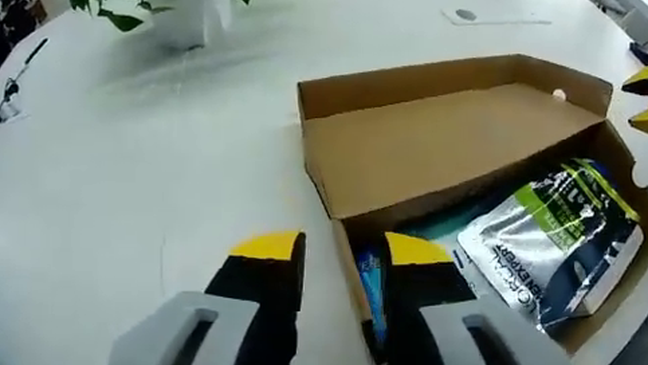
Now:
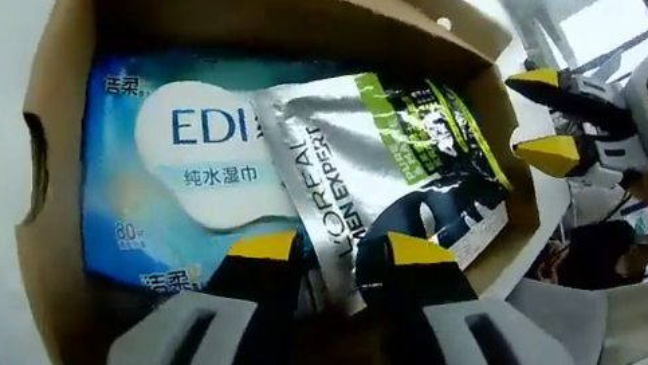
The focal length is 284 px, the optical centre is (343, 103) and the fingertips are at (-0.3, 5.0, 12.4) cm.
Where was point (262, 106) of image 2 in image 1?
[466, 243]
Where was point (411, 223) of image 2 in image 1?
[570, 278]
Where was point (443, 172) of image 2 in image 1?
[586, 233]
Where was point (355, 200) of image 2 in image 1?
[534, 277]
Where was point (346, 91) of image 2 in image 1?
[513, 209]
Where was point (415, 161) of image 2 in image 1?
[566, 235]
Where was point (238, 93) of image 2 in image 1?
[448, 240]
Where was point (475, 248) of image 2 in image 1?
[617, 275]
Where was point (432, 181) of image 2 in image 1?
[580, 243]
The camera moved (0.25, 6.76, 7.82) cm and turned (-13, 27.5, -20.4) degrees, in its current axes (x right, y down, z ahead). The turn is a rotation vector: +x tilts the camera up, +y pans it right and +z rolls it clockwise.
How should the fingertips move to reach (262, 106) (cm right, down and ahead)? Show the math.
In image 1: (466, 243)
Lens distortion: too large to triangulate
Depth ≈ 13.8 cm
Right of the camera ≈ -4.1 cm
Down from the camera ≈ 0.2 cm
From the fingertips = (right, down, depth) - fingertips = (-4.1, 0.2, 13.8) - (-0.3, 5.0, 12.4) = (-3.8, -4.8, 1.4) cm
Would closing now pinch that exact spot? no
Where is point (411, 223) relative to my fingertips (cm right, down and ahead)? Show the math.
In image 1: (570, 278)
Lens distortion: too large to triangulate
Depth ≈ 13.3 cm
Right of the camera ≈ 3.5 cm
Down from the camera ≈ 6.1 cm
From the fingertips = (right, down, depth) - fingertips = (3.5, 6.1, 13.3) - (-0.3, 5.0, 12.4) = (3.8, 1.1, 0.9) cm
Would closing now pinch that exact spot? maybe
